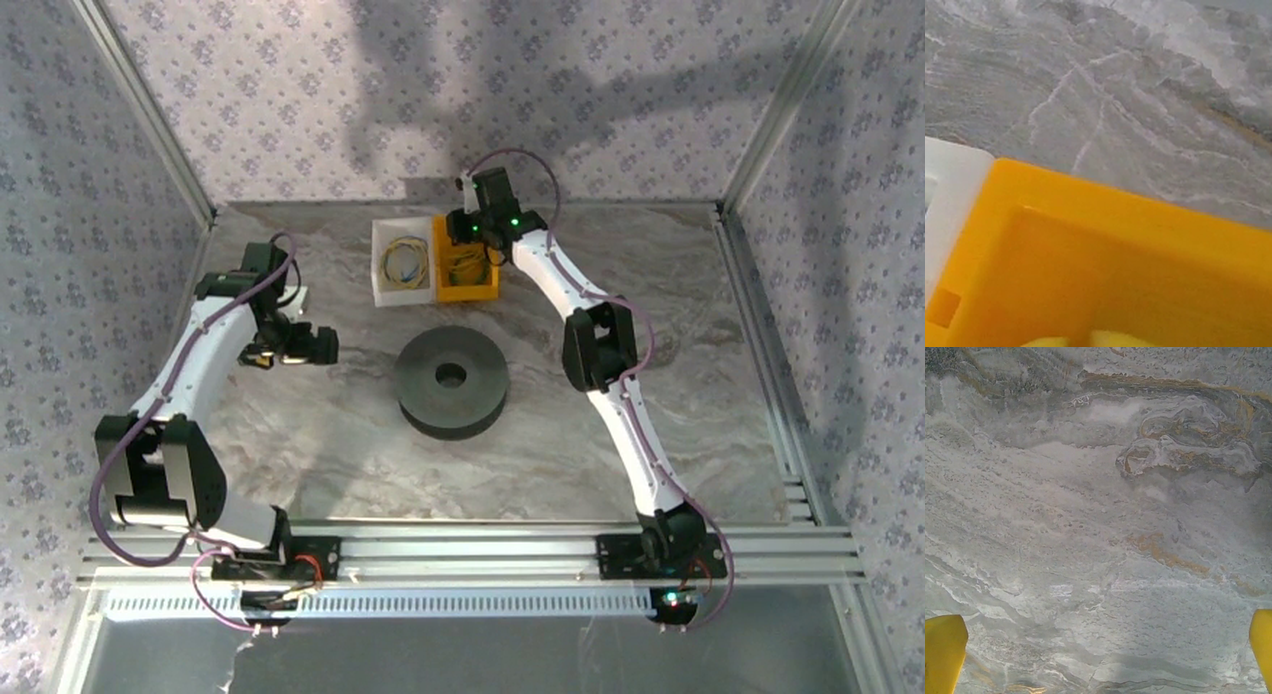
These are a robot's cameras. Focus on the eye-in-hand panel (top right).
Depth check: which is nearer the camera, the spot at pixel (948, 327) or the spot at pixel (940, 6)?
The spot at pixel (948, 327).
What's the depth of the yellow bin at pixel (1261, 293) in this frame? Measure in inches. A rough figure will do.
About 4 in.
Work out how far the spot at pixel (974, 96) is from the camera's viewpoint. Measure in inches. A rough figure will do.
About 9 in.
In this picture, how far from the camera is the spot at pixel (974, 126)? Measure in inches. A rough figure will do.
About 9 in.
Depth to the spot at pixel (1033, 271), please. Measure in inches. A rough figure will do.
About 5 in.
what's the real distance the yellow bin at pixel (1261, 293) to the spot at pixel (1033, 271)
Measure in inches. A rough figure will do.
About 2 in.
